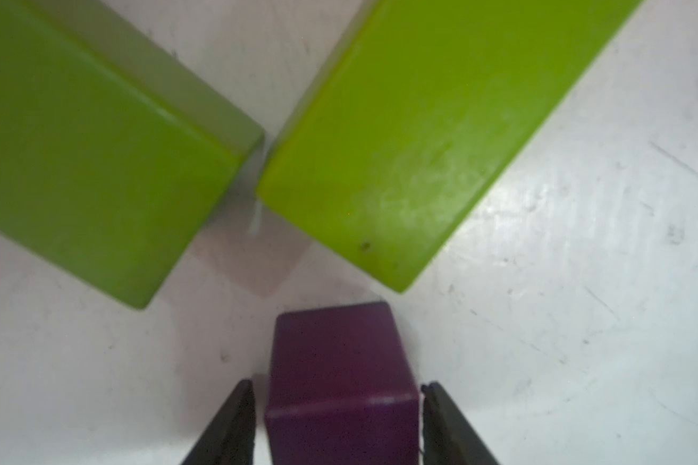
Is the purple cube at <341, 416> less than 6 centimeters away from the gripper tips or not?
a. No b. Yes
b.
